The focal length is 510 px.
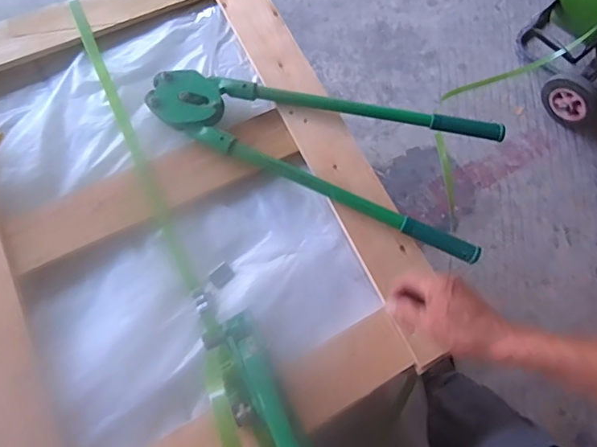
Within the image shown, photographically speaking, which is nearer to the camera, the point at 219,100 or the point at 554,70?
the point at 219,100

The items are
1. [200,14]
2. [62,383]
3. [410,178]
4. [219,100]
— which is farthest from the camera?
[410,178]

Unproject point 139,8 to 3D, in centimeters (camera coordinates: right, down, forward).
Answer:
(-25.7, -35.0, 79.1)

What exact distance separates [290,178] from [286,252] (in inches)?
4.10

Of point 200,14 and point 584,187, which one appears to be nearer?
point 200,14

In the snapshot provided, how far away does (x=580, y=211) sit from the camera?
5.137 feet

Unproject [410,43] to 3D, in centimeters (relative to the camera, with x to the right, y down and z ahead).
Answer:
(41.7, -66.8, 176.7)

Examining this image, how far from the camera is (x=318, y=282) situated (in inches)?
27.54

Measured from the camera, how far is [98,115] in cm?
76.2

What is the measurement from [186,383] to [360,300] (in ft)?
0.790

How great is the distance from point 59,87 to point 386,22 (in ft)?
4.496

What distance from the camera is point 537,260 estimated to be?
1.527 m

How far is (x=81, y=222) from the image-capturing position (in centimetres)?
72.3

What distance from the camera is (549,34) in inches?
58.29

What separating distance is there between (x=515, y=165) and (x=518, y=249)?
29.3cm

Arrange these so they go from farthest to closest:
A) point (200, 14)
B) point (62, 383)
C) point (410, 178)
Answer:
point (410, 178) > point (200, 14) > point (62, 383)

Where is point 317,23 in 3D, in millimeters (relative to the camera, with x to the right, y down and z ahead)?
(72, -752, 1804)

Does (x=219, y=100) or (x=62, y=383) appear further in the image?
(x=219, y=100)

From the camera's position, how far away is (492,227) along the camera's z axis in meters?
1.535

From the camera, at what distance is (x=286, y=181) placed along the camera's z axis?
2.430ft

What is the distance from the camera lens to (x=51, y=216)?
72.0cm

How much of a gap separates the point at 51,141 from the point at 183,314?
32.4 cm

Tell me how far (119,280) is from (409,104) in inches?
49.33
